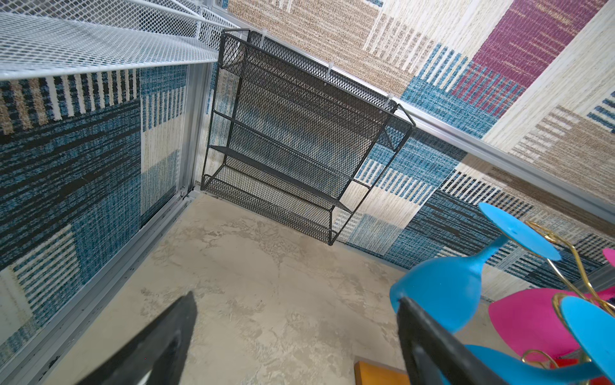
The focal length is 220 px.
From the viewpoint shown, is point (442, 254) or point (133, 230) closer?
point (133, 230)

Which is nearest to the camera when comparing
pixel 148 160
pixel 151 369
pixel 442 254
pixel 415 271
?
pixel 151 369

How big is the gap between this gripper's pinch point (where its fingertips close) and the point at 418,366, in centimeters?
4.9

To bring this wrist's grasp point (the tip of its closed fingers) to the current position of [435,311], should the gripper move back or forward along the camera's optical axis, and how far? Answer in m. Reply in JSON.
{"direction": "forward", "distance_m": 0.167}

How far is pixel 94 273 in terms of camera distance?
0.395m

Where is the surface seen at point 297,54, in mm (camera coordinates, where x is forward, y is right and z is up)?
(420, 0, 243)

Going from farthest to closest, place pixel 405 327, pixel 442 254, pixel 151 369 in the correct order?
1. pixel 442 254
2. pixel 405 327
3. pixel 151 369

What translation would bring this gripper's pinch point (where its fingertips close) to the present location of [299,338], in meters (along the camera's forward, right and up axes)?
(0.301, 0.002, -0.210)

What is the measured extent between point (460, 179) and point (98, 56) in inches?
27.36

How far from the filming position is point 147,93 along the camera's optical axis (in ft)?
1.209

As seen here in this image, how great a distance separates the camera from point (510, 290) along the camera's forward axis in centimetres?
69.6

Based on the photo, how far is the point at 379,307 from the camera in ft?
1.697

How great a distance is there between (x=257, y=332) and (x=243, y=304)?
0.174ft

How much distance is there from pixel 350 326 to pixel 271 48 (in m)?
0.553

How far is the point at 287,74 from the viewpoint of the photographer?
1.429ft

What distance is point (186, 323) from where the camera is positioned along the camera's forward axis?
87 mm

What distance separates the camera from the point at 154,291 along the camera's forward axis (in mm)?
368

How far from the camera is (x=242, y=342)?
359 millimetres

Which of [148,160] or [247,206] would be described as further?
[247,206]

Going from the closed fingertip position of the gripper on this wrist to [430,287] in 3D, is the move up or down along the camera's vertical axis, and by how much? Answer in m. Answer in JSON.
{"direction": "down", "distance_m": 0.066}

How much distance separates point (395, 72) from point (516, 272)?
0.710m

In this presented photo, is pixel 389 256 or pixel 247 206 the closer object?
pixel 247 206

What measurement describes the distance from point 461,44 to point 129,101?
0.594 metres

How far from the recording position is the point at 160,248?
1.412 ft

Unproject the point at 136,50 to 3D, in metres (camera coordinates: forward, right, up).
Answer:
(0.216, -0.162, 0.129)

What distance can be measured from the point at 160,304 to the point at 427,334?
1.358ft

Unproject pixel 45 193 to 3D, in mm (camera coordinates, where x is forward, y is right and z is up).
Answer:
(263, -308, -8)
